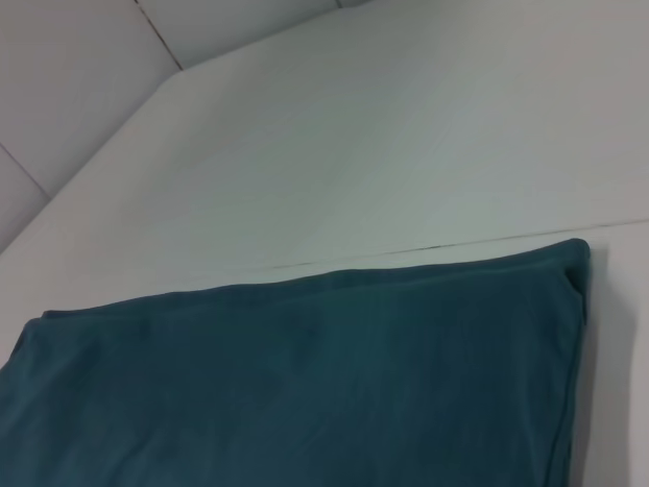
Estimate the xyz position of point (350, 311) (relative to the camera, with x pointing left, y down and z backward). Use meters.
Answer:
(-0.018, 0.047, -0.435)

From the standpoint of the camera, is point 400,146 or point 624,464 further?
point 400,146

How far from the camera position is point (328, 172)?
614 millimetres

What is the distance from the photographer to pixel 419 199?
503 mm

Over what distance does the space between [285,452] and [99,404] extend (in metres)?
0.20

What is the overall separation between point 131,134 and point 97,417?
67.7cm

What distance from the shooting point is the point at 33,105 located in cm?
101.0

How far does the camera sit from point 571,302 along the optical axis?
34.7 cm

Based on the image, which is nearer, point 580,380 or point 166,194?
point 580,380

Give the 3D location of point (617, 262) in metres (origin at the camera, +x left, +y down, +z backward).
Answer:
(-0.165, 0.011, -0.359)

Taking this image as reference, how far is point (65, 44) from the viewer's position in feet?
3.47

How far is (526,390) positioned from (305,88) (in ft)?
1.93

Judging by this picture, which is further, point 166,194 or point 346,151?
point 166,194

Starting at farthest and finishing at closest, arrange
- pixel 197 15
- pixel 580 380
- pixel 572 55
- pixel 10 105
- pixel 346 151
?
pixel 197 15 > pixel 10 105 > pixel 346 151 > pixel 572 55 > pixel 580 380

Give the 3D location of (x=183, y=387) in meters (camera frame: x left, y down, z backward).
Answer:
(0.102, 0.104, -0.460)

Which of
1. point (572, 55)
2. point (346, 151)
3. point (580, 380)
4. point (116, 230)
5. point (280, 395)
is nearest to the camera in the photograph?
point (580, 380)

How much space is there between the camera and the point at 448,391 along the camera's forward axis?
0.34 meters

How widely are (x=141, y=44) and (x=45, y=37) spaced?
19.2 cm

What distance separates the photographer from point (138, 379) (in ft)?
1.63

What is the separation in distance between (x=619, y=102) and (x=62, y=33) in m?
0.91

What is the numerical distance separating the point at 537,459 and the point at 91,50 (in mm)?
1041

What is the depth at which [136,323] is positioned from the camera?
566mm

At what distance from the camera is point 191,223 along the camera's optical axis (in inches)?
26.89
